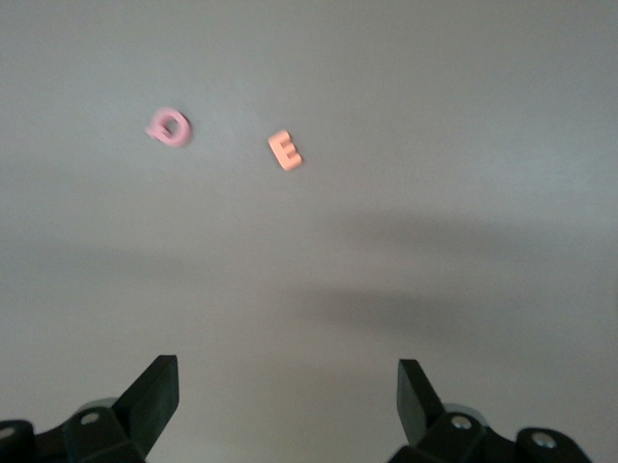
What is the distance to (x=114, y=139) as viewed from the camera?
0.352 m

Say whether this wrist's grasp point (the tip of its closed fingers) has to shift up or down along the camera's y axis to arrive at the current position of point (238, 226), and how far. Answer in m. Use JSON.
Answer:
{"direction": "up", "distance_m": 0.071}

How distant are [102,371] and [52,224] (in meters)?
0.162

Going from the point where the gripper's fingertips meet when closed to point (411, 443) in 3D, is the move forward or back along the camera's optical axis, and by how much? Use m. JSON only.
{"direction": "back", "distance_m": 0.035}

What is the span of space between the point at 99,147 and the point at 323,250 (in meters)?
0.236

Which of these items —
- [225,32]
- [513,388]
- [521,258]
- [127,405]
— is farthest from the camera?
[513,388]

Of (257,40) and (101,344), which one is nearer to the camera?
(257,40)

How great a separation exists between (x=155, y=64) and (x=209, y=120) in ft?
0.225

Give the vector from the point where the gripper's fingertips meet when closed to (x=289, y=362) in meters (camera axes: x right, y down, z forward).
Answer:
(-0.013, 0.069, 0.224)

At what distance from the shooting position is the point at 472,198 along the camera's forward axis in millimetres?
356

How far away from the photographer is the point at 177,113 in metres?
0.341

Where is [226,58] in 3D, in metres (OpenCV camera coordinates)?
(-0.078, -0.162, 0.339)

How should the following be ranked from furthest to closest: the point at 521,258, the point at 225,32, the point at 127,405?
the point at 521,258
the point at 225,32
the point at 127,405

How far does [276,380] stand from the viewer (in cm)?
39.2

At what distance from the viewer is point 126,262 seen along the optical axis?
14.67 inches

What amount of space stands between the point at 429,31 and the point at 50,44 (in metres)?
0.344

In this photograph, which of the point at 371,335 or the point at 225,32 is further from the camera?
the point at 371,335

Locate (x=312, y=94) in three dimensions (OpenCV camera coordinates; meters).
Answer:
(0.000, -0.130, 0.343)

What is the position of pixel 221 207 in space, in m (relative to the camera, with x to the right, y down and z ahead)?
(-0.087, -0.027, 0.362)

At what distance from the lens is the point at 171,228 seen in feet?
1.200

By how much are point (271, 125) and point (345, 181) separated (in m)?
0.086

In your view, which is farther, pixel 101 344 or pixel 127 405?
pixel 101 344

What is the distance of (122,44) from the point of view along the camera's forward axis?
0.338 meters

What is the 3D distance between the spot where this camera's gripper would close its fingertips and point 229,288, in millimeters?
224

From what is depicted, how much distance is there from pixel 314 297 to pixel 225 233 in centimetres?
10.8

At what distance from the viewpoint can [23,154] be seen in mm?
356

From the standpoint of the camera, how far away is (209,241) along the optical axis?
368 millimetres
